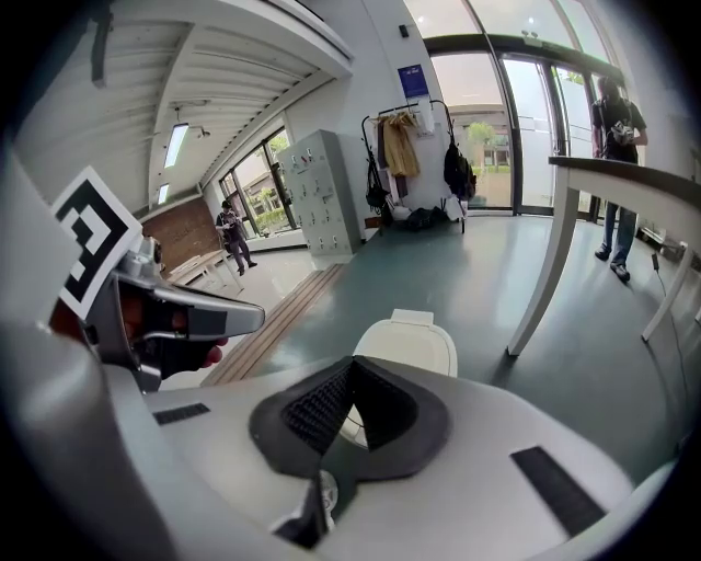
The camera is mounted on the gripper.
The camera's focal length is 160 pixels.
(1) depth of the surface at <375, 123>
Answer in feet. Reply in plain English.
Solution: I'd estimate 4.9 ft.
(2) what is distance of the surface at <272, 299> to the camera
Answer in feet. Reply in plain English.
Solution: It's roughly 6.8 ft from the lens.
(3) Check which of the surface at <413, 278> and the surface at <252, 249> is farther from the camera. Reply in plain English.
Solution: The surface at <252, 249>.
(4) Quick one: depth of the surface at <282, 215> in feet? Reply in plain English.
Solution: The camera is 12.4 ft from the surface at <282, 215>.
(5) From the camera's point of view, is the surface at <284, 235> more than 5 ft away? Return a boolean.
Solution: true
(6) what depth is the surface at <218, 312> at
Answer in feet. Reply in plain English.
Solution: It's 0.4 ft away.
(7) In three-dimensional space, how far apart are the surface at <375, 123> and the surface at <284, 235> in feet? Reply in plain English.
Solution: roughly 10.0 ft
